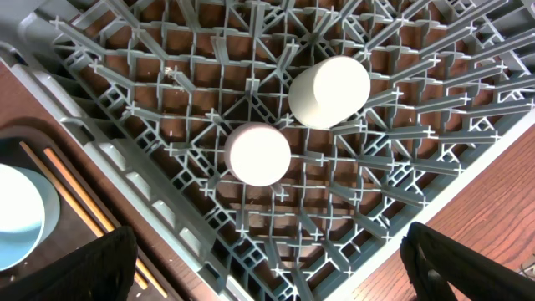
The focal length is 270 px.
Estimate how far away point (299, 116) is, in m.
0.311
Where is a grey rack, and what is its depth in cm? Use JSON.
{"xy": [457, 78], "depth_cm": 35.3}
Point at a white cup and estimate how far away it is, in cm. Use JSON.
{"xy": [329, 89], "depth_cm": 25.8}
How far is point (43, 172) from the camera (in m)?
0.337
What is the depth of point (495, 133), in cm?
34.1
